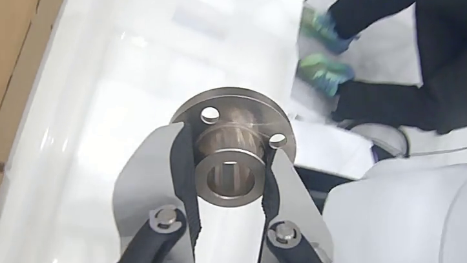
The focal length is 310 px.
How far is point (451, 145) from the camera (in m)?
1.571
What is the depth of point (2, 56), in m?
0.308
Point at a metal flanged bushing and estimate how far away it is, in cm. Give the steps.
Position in the image: (236, 125)
Edges: (219, 88), (257, 197)
Apparent size = √((257 − 219)² + (197 − 88)²) = 115 px
True size ≈ 4.8 cm
Distance from the camera = focal length × true size / apparent size = 310 × 4.8 / 115 = 12.9 cm
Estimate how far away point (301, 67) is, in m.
1.191
